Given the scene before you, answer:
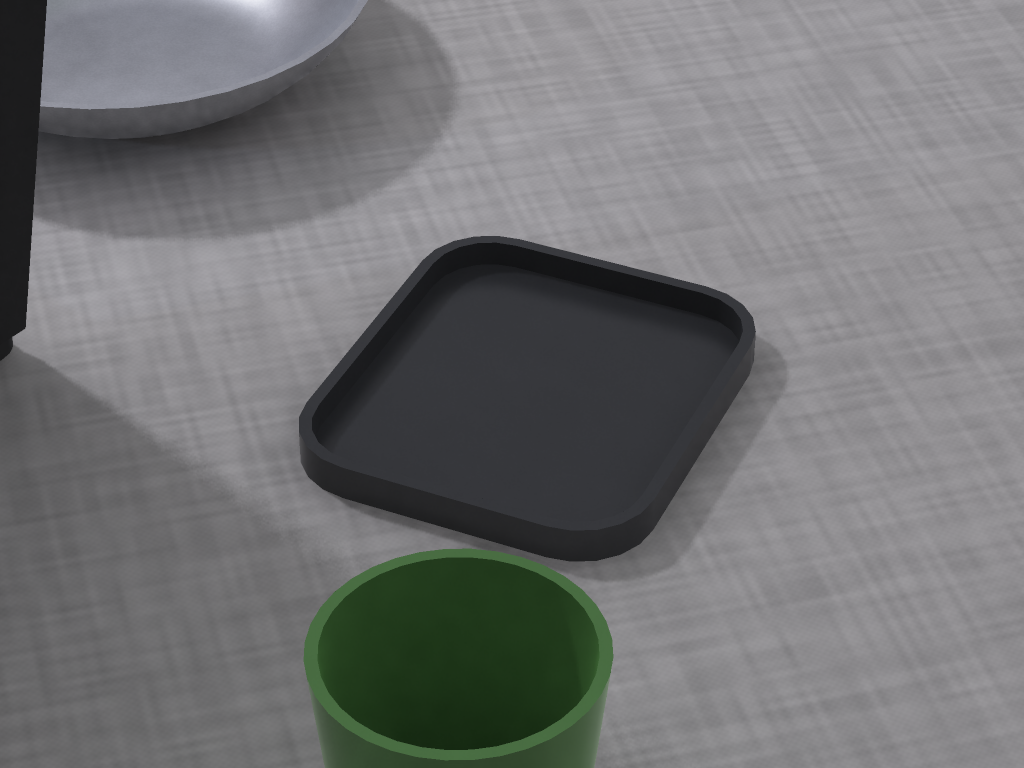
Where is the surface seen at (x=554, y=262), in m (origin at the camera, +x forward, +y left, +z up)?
(0.883, -0.013, 0.038)

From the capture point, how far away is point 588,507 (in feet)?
2.617

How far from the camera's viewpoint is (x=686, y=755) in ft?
2.376

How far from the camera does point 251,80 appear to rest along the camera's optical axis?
0.915 metres

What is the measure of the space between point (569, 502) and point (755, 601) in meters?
0.063

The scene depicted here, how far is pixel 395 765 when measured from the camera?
59.0 centimetres

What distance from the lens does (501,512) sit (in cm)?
78.3

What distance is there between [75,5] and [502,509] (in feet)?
1.080

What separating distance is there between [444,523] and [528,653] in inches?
6.06

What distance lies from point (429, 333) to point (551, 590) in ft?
0.798

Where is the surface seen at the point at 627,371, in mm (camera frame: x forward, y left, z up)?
(848, -35, 4)

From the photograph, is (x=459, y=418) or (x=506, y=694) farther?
(x=459, y=418)

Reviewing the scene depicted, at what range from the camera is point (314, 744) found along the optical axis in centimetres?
72.7

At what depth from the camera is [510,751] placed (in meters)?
0.587

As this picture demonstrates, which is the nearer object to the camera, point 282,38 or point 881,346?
point 881,346

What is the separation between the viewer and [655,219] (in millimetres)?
918

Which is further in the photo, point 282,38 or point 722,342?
point 282,38

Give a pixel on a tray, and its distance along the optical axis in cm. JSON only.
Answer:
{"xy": [529, 397], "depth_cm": 83.8}
